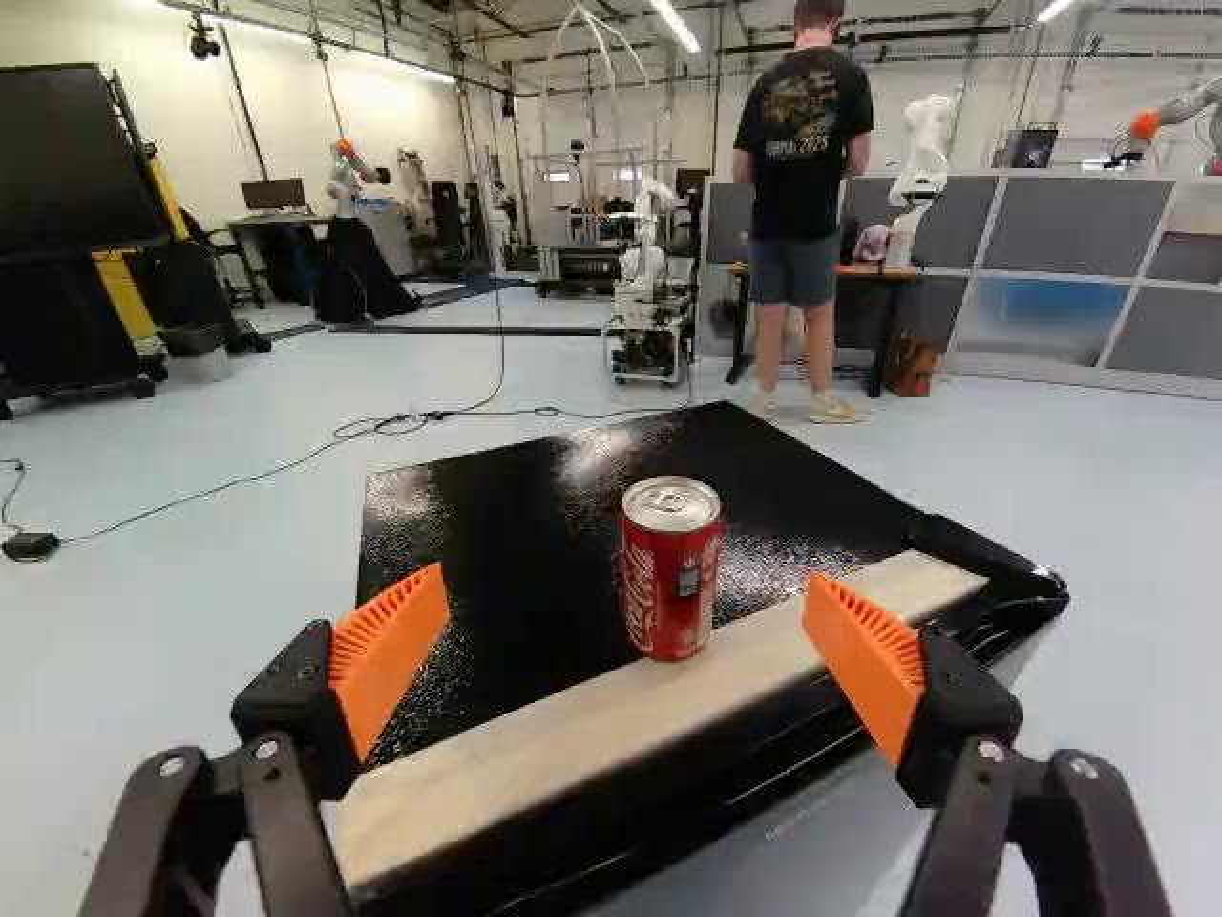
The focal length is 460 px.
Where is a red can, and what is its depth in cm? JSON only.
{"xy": [669, 574], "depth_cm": 24.4}
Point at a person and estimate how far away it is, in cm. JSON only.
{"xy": [799, 172], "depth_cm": 202.5}
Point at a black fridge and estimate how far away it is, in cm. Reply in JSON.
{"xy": [516, 528], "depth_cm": 40.4}
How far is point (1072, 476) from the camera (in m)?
2.003
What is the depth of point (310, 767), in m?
0.104
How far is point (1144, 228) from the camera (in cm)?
248.4
